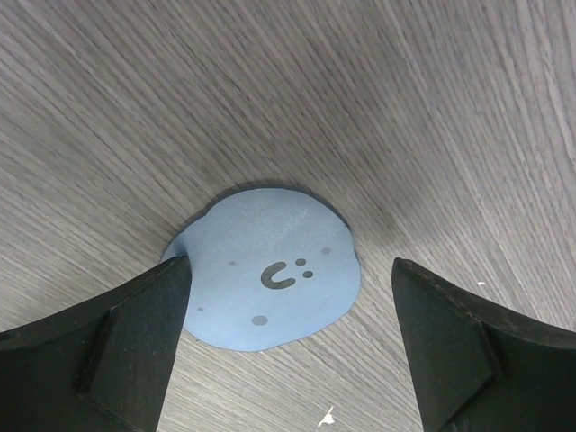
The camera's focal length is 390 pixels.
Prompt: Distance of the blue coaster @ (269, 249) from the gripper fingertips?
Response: Roughly 1 cm.

